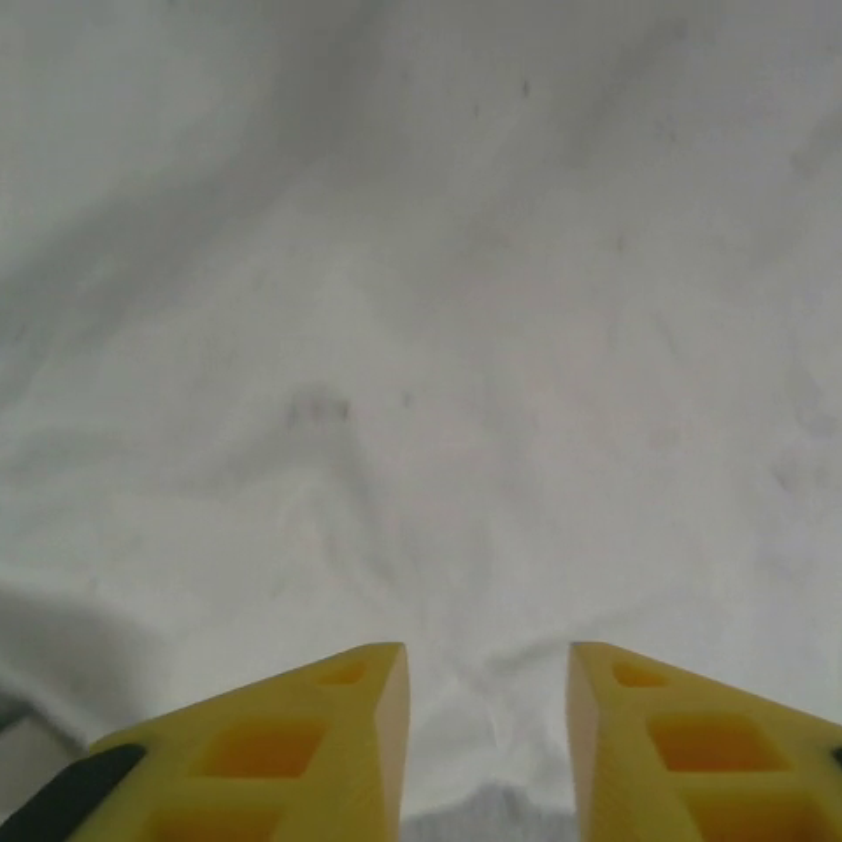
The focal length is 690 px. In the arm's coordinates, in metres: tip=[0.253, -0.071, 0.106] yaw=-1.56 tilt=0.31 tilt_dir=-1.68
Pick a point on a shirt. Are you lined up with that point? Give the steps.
Shirt: pixel (469, 351)
Spot straight below the gripper: (372, 397)
Gap right in the image ~ 0.025 m
Gap up in the image ~ 0.010 m
Image right, in the arm's axes = (cos(yaw), sin(yaw)) = (cos(-1.56), sin(-1.56)) = (0.011, -1.000)
Image up, in the arm's axes = (-sin(yaw), cos(yaw)) = (1.000, 0.011)
Move = gap right * image right + gap up * image up = 0.025 * (0.011, -1.000) + 0.010 * (1.000, 0.011) = (0.010, -0.025) m
New position = tip + move = (0.253, -0.071) + (0.010, -0.025) = (0.263, -0.096) m
Length of the move = sqrt(0.010**2 + (-0.025)**2) = 0.027 m
Lined up (within 0.02 m)? 0.027 >= 0.02, so no
